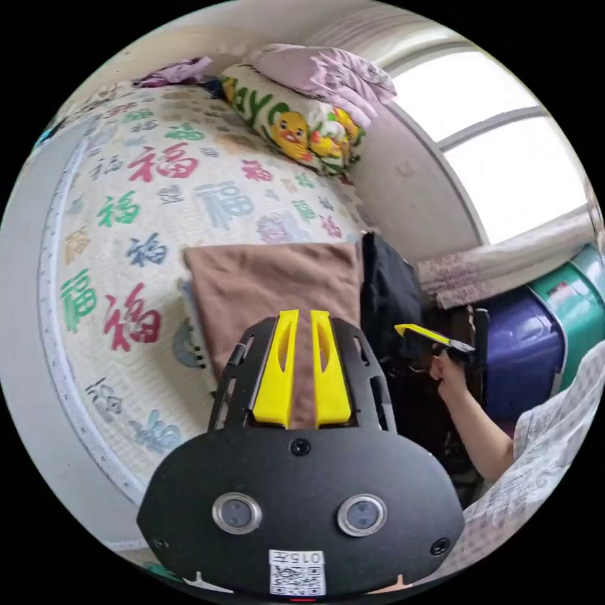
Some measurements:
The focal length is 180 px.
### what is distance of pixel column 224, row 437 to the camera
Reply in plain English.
0.047 m or so.

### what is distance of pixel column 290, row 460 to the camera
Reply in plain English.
0.043 m or so.

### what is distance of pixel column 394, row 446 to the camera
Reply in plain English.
0.044 m or so.

